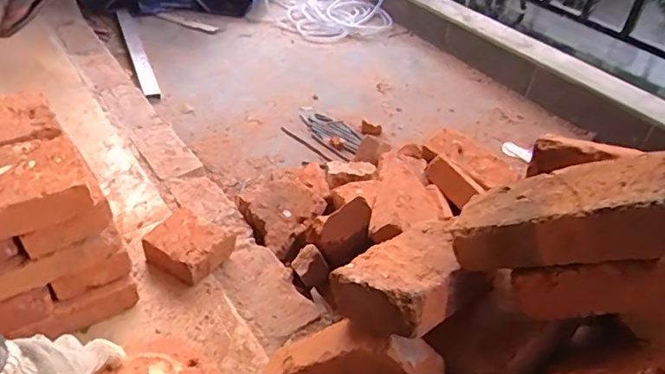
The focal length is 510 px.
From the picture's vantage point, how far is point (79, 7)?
1.55 meters

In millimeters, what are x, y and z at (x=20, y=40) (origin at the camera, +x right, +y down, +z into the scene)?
(-794, -373, 1308)

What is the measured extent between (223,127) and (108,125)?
0.25 metres

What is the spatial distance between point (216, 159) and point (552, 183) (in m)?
0.78

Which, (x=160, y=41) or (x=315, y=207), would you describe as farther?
(x=160, y=41)

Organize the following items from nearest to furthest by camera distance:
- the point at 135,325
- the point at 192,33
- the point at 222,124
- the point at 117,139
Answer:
1. the point at 135,325
2. the point at 117,139
3. the point at 222,124
4. the point at 192,33

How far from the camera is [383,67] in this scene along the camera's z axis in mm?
1483

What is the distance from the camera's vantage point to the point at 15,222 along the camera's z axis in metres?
0.56

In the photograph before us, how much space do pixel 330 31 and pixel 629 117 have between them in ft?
2.87

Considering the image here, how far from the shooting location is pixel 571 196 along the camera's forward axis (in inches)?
17.97

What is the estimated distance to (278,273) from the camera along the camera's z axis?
823mm

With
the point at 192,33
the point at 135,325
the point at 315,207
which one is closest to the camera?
the point at 135,325

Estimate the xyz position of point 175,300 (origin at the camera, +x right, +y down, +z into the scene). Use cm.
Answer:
(-22.8, 16.5, 74.7)

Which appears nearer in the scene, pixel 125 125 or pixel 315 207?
pixel 315 207

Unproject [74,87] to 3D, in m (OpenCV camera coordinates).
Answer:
(-0.592, -0.227, 1.178)

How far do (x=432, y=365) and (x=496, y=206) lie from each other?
0.18m

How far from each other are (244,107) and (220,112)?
6.0 cm

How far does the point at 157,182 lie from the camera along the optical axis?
955 mm

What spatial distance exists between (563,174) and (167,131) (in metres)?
0.82

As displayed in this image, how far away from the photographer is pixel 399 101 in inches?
54.09

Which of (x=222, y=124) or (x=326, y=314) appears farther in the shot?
(x=222, y=124)

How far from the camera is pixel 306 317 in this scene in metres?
0.75

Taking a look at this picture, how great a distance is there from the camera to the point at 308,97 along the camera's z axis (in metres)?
1.34
